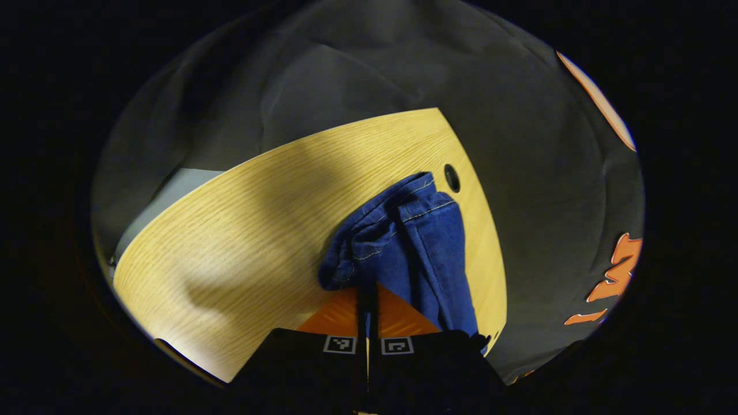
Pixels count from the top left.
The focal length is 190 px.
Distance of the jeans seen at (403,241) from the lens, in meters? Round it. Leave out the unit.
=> 0.18
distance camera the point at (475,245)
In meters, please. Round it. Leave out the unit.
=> 0.34
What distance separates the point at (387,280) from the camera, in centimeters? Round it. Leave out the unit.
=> 15
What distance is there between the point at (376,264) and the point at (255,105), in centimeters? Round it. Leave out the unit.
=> 47
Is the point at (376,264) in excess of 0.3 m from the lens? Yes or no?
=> No
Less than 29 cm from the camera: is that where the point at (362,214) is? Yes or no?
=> Yes
